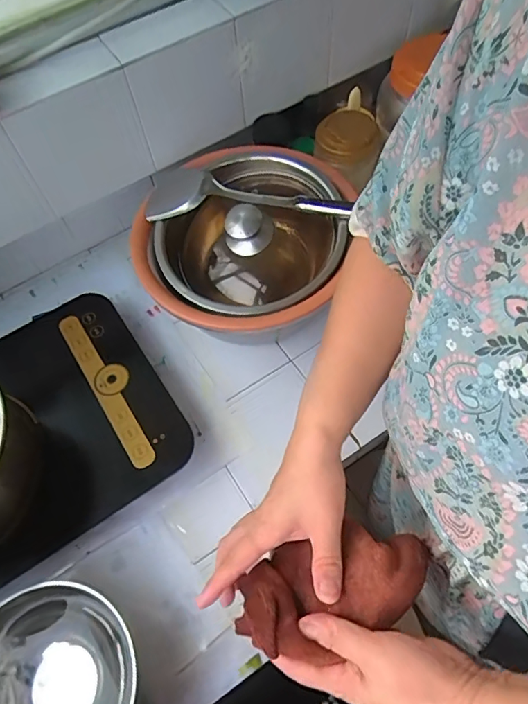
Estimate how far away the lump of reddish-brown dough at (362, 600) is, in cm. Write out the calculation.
Edge pixels: (253, 645), (414, 536)
Actual size ≈ 14.3 cm
Apparent size = √((414 − 253)² + (645 − 536)²) = 194 px
Focal length ≈ 490 px
Depth = focal length × actual size / apparent size = 490 × 14.3 / 194 = 36.1 cm
